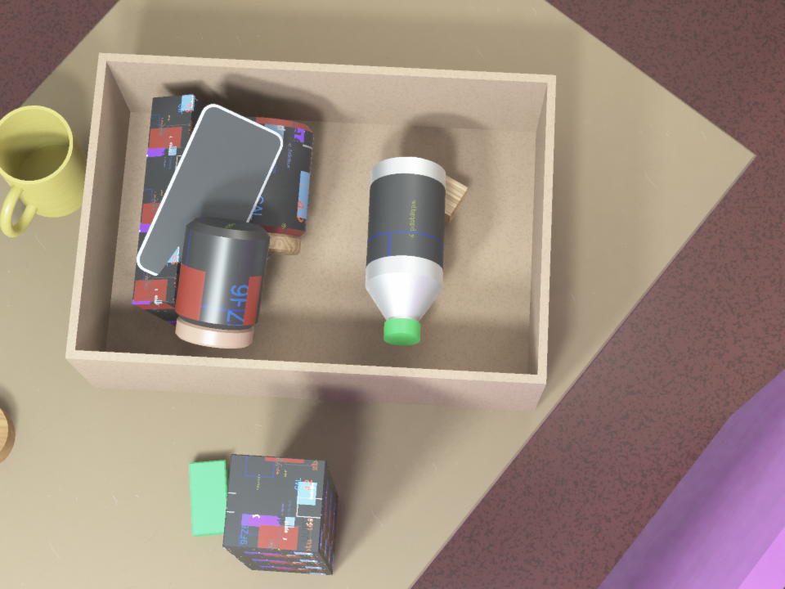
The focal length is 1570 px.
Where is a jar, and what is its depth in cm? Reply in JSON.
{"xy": [221, 282], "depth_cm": 121.7}
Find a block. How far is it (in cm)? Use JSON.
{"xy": [208, 496], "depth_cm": 131.1}
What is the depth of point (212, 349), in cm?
135.8
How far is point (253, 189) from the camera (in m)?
1.282
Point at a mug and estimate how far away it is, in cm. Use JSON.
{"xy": [38, 158], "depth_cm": 140.2}
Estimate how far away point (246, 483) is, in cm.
112.0
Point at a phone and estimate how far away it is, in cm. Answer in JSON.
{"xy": [211, 181], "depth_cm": 127.6}
